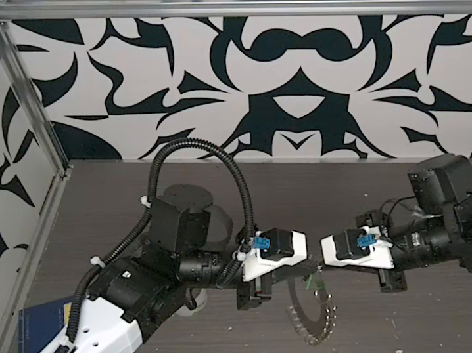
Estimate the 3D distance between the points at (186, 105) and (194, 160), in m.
0.170
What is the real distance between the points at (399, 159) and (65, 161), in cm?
84.9
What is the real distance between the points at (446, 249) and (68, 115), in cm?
94.1
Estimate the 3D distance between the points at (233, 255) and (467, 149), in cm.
87.0
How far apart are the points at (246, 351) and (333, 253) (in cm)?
44.6
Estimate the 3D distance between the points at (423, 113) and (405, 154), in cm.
12.3
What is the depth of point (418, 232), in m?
0.586
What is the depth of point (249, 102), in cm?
114.2
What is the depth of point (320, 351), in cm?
92.7
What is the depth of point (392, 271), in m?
0.594
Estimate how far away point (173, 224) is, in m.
0.533
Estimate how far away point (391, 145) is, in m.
1.245
